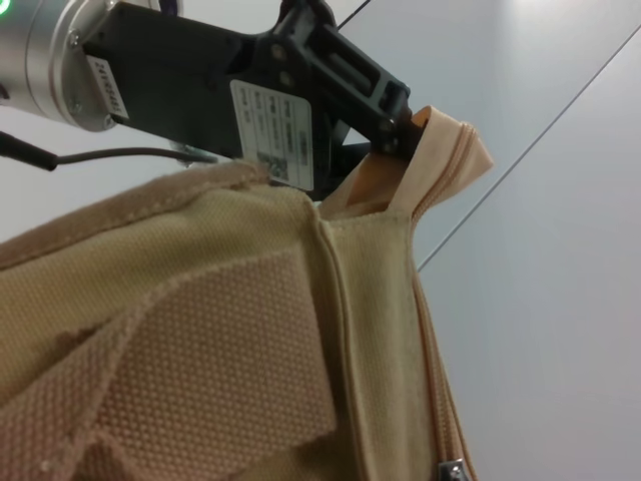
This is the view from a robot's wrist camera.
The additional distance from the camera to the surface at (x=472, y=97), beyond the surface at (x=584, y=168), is 10.6 centimeters.
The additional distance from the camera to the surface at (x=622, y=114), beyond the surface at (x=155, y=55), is 40.7 centimeters.
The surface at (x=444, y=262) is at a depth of 57.2 centimeters.
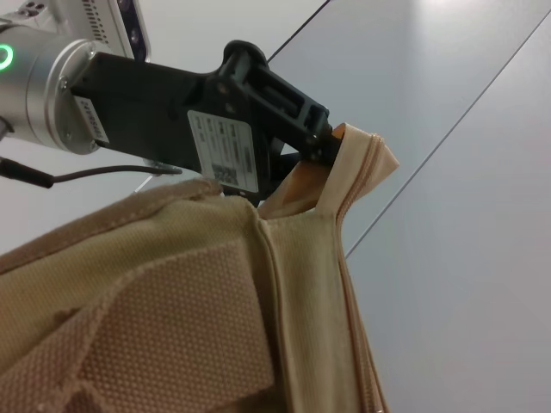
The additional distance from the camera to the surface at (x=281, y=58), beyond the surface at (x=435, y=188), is 24.9 centimeters.
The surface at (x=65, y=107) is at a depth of 23.3 centimeters.
